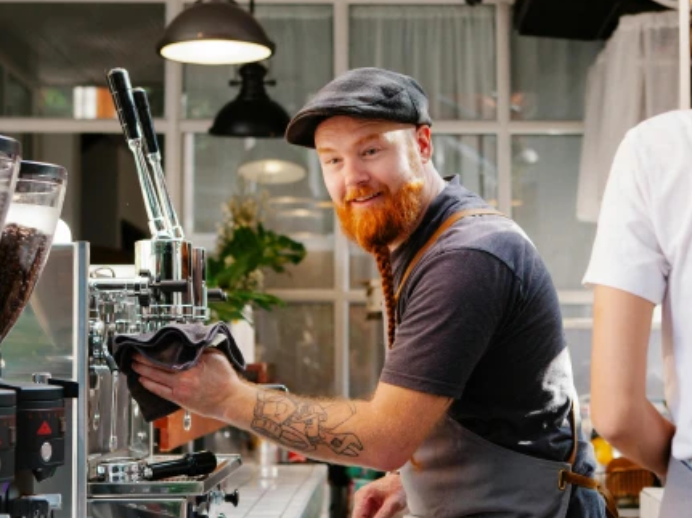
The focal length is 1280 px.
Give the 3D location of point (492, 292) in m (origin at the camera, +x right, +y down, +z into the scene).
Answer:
(0.19, 0.04, 1.68)

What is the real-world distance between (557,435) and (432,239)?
332mm

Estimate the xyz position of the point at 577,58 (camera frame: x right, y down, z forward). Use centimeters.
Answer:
(118, -103, 652)

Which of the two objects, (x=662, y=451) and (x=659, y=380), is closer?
(x=662, y=451)

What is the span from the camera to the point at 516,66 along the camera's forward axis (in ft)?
21.6

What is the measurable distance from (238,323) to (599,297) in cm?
340

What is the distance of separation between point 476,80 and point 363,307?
51.2 inches

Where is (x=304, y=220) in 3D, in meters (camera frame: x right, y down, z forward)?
(-0.21, -0.20, 6.57)

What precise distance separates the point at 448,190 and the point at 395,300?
0.62 ft

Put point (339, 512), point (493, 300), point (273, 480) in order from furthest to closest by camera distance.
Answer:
point (339, 512) → point (273, 480) → point (493, 300)

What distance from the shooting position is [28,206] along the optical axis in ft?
5.26

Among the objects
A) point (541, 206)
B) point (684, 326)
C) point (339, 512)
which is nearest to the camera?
point (684, 326)

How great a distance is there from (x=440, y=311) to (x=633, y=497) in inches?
107

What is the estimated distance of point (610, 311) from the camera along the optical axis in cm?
120

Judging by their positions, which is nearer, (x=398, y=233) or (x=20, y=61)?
(x=398, y=233)

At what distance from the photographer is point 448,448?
5.88 feet

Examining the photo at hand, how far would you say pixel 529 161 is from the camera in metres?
6.51

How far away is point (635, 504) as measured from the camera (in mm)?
4178

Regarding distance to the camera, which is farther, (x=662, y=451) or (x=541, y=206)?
(x=541, y=206)

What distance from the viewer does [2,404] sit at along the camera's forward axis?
137cm

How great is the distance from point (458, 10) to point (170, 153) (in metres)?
1.65

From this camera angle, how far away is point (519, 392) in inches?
70.1

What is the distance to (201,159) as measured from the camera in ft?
21.8
